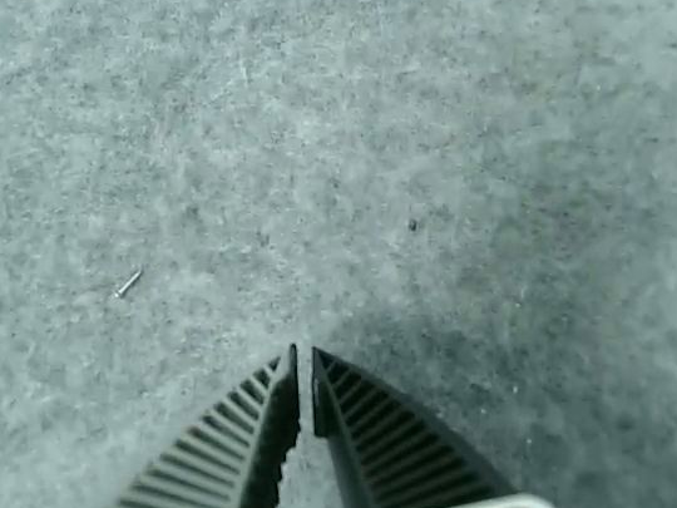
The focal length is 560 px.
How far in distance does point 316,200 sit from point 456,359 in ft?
0.200

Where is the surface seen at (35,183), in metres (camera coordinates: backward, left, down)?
(-0.179, 0.093, -0.022)

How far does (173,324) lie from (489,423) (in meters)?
0.090

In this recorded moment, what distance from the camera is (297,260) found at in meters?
0.163

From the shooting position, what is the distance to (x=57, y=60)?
0.628ft

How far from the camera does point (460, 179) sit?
0.540 ft

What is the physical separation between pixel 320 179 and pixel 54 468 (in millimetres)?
107

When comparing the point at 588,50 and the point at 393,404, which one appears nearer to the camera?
the point at 393,404

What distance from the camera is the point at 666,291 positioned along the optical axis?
0.490 feet

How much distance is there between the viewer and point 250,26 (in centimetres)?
18.7

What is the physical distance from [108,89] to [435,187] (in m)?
0.109

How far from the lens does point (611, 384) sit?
0.474 ft

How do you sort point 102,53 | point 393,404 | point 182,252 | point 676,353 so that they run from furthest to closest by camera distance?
point 102,53
point 182,252
point 676,353
point 393,404

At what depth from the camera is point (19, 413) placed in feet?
0.523

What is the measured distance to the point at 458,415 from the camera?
5.76 inches

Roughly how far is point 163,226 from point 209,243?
0.61 inches

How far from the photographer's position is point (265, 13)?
18.8cm

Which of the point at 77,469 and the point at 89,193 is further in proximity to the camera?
the point at 89,193

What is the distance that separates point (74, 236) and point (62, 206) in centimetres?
1.1

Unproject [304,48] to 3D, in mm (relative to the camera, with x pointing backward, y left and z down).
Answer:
(-183, 11, -66)

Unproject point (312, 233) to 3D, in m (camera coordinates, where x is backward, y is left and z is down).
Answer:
(-0.165, 0.007, -0.006)

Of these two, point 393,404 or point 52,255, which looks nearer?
point 393,404

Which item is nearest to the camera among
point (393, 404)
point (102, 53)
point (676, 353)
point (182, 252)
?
point (393, 404)
